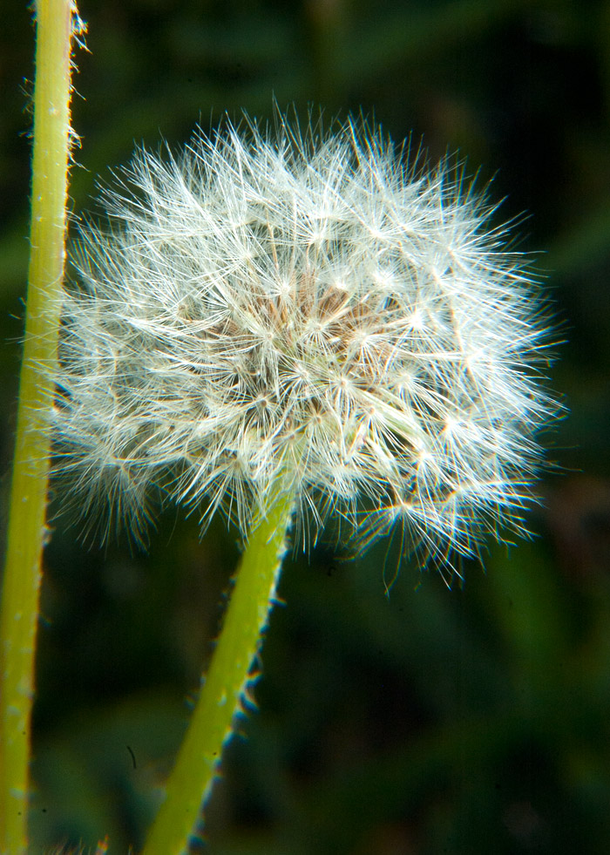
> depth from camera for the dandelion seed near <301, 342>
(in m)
~0.087 meters
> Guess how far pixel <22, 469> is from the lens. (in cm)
~8.1 centimeters
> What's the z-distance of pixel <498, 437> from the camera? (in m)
~0.094 meters
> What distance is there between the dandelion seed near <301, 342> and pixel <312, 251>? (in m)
~0.009 meters
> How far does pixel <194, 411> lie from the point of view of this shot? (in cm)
~9.0 centimeters
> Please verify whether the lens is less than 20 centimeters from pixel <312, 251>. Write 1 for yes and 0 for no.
1
